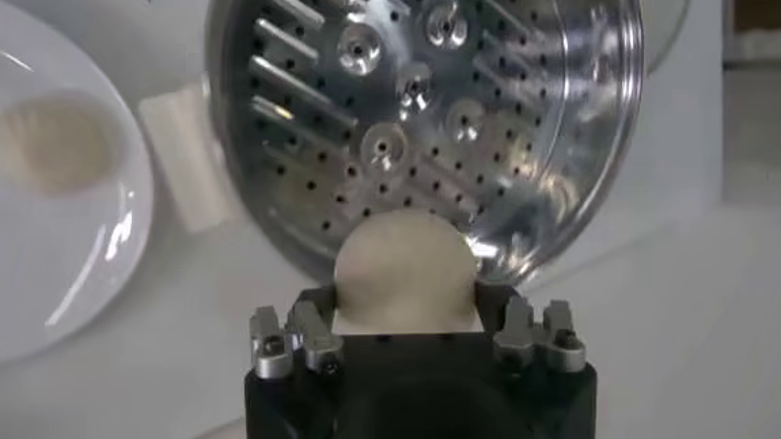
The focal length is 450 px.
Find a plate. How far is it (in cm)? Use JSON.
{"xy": [49, 250], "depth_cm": 40.6}
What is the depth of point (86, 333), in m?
0.44
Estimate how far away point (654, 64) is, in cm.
61.3
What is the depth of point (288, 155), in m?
0.32
